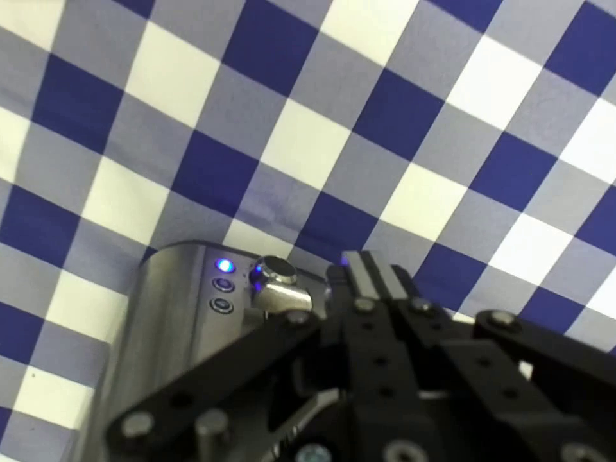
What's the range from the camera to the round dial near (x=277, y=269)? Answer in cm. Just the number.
26.7

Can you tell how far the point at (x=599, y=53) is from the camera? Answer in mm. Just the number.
290

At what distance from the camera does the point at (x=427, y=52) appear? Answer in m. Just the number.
0.277

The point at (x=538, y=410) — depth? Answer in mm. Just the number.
87

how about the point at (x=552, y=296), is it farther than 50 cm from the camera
no

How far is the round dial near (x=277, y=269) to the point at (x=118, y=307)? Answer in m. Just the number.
0.124

